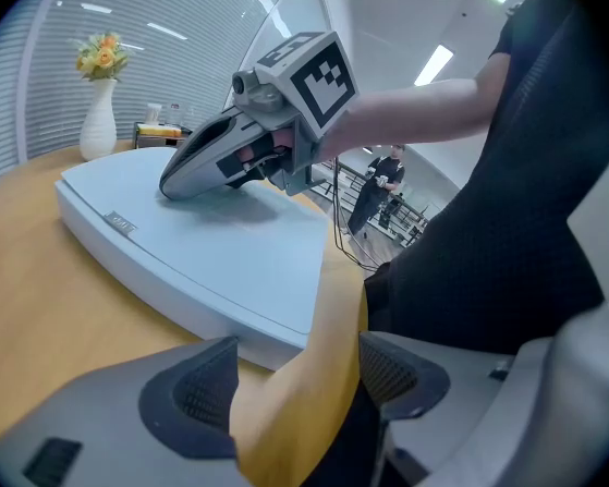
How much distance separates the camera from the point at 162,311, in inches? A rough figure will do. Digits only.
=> 4
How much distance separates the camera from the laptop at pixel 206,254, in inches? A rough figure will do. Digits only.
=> 4
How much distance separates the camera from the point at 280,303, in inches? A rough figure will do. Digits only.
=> 4
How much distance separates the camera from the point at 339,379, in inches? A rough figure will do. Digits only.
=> 5
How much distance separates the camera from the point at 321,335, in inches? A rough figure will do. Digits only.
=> 7
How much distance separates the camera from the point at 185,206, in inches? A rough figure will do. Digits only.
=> 5
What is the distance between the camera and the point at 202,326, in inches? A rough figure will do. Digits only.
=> 4
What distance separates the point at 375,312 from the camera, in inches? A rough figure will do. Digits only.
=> 9
